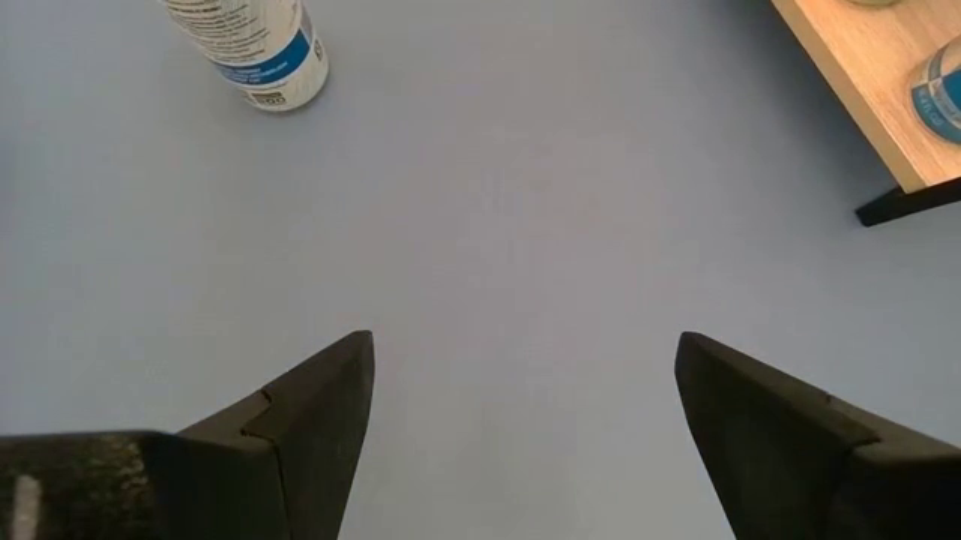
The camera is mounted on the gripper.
Would a gripper entering from the left border of the photo reach the can @ (936, 84) sooner than one entering from the right border?
Answer:
No
If a tool must reach the white canned beverage @ (251, 35) from the side facing the can @ (936, 84), is that left or right, from the camera's view?
Answer:
Right
If someone crossed the white canned beverage @ (251, 35) over to the gripper's opposite side, would it move right or left as seen by the camera?
Answer:
Right
